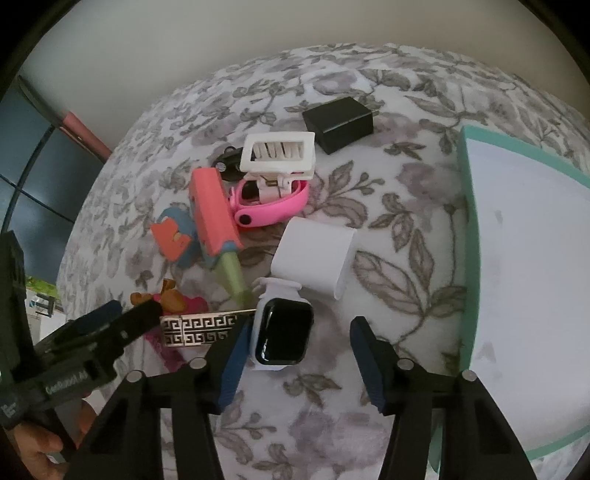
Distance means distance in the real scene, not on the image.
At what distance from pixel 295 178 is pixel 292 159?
1.4 centimetres

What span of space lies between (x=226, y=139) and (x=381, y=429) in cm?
31.7

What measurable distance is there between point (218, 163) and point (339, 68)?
23.2 centimetres

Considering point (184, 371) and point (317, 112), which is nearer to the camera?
point (184, 371)

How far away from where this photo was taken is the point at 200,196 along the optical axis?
0.449 ft

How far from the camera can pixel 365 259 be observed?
143 mm

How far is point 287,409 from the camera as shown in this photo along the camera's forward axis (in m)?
0.125

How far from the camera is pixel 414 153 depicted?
0.513ft

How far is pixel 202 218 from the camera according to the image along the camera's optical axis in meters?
0.135

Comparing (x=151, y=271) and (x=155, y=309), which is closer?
(x=155, y=309)

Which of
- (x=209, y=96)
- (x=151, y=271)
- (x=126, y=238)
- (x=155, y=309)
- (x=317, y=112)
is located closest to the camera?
(x=155, y=309)

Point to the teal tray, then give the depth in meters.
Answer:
[470,259], 0.111 meters

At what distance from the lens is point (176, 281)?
190 mm

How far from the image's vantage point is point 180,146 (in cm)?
26.6

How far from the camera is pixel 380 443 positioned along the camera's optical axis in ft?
0.327

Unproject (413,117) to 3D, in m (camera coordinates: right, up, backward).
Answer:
(0.112, 0.139, -0.168)

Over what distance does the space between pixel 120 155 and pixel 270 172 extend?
605mm

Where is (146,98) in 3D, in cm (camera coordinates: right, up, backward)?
(-56.6, 60.2, -53.6)

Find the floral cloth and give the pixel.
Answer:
(332, 414)
